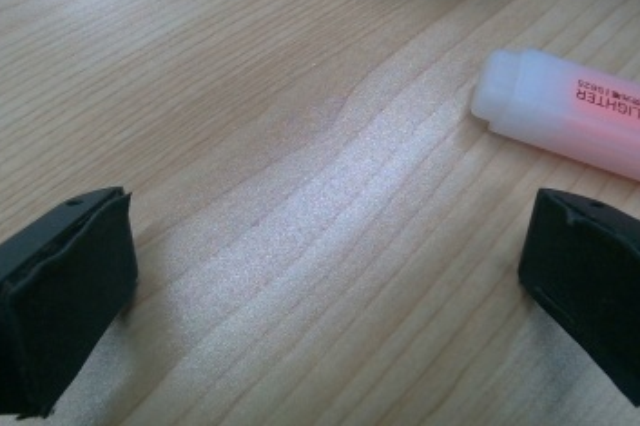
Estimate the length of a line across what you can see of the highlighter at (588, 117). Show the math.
True size ≈ 2.4 cm
Edge pixels: (575, 159), (604, 73)
Size in the image = √((604 - 575)² + (159 - 73)²) = 91 px
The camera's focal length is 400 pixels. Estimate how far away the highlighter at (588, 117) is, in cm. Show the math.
Distance from the camera = focal length · true size / size in the image = 400 · 2.4 / 91 = 10.5 cm
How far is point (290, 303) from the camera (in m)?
0.093
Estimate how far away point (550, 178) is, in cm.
10.7
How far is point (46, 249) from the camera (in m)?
0.061
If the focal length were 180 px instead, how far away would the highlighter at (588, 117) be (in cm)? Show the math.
Distance from the camera = focal length · true size / size in the image = 180 · 2.4 / 91 = 4.7 cm
